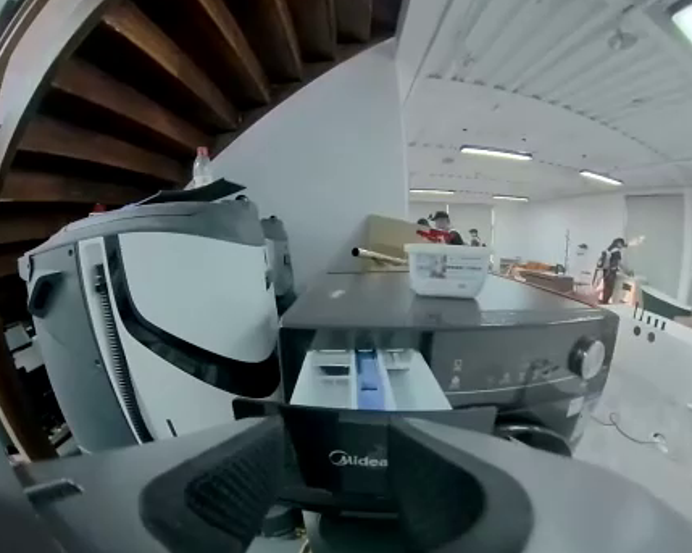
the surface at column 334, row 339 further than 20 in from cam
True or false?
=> False.
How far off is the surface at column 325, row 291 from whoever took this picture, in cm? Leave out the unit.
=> 52.5
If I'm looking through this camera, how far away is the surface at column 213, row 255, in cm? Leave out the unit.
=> 47.2
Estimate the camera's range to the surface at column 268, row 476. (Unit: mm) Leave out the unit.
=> 73
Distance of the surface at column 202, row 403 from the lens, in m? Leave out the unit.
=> 0.447
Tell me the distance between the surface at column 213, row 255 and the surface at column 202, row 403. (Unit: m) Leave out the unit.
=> 0.332
